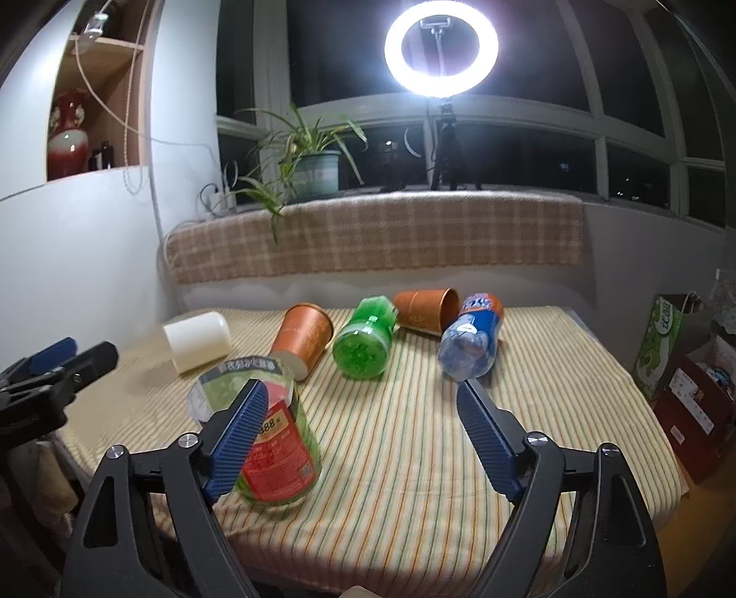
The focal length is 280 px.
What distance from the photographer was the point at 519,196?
0.414m

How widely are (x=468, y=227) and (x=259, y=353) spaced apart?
398 millimetres

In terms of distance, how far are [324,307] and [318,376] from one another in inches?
9.82

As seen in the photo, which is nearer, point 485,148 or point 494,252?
point 494,252

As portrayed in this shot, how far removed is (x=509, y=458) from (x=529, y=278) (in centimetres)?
49.7

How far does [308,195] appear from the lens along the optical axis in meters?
0.597

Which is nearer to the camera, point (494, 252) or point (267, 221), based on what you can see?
point (494, 252)

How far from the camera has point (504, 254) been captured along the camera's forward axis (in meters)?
0.459

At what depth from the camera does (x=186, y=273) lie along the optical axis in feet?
1.960

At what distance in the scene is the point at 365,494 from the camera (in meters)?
0.184

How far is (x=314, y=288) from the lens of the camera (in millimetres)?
556

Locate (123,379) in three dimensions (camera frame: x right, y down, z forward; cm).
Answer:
(-39.4, 12.1, 33.3)

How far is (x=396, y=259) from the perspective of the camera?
1.639 feet

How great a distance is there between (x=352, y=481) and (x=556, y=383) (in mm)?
245

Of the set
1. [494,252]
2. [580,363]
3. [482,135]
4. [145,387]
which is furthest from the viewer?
[482,135]

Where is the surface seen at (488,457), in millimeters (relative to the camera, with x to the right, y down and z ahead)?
(42, 50, 77)

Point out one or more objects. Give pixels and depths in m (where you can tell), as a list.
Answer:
- green bottle [366, 338]: 0.302 m
- striped tablecloth [391, 437]: 0.239 m
- blue-labelled bottle [472, 341]: 0.268 m
- lit ring light [442, 48]

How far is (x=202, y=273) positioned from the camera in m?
0.589
